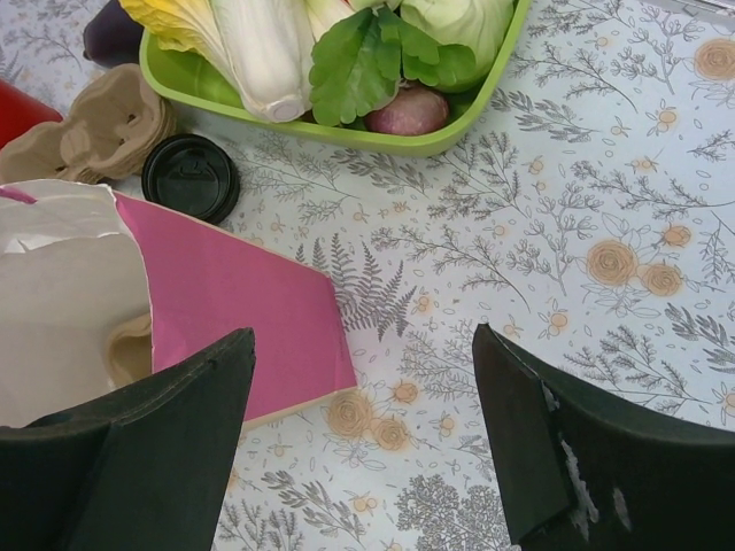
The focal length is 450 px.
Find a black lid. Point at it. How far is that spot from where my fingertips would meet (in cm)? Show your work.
Where the fingertips would meet: pixel (363, 338), depth ≈ 14.9 cm
Black lid: pixel (190, 177), depth ≈ 46.6 cm
Ahead = object depth - fingertip depth = 46.6 - 14.9 = 31.7 cm
Right of the fingertips ≈ -18.3 cm
Down from the fingertips ≈ -12.6 cm
Distance = √(ahead² + right² + down²) = √(31.7² + (-18.3)² + (-12.6)²) = 38.7 cm
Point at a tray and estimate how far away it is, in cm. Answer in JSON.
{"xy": [182, 77], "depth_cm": 48.1}
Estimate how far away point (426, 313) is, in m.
0.413
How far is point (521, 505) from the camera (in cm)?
10.4
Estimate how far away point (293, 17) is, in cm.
34.6
